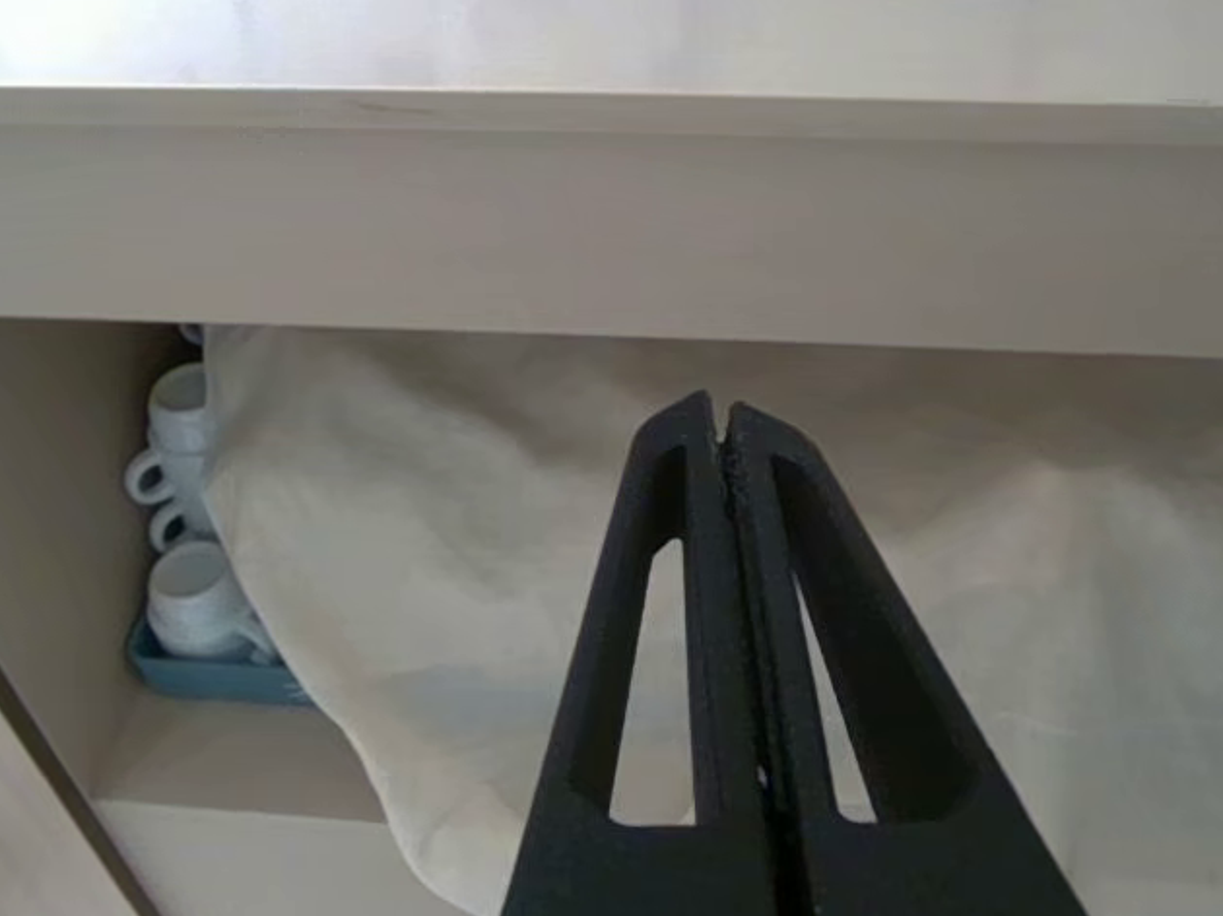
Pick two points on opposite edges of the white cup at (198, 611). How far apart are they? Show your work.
Actual size ≈ 7.7 cm
Opposite edges: (168, 552), (222, 658)
Size in pixels = √((222 − 168)² + (658 − 552)²) = 119 px
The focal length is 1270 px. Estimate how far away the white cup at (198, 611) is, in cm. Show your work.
Distance = focal length × actual size ÷ size in pixels = 1270 × 7.7 ÷ 119 = 82.2 cm
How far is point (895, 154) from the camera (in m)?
0.414
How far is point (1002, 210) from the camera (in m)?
0.424
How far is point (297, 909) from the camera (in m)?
0.872
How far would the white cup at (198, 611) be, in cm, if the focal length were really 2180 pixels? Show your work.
Distance = focal length × actual size ÷ size in pixels = 2180 × 7.7 ÷ 119 = 141.1 cm
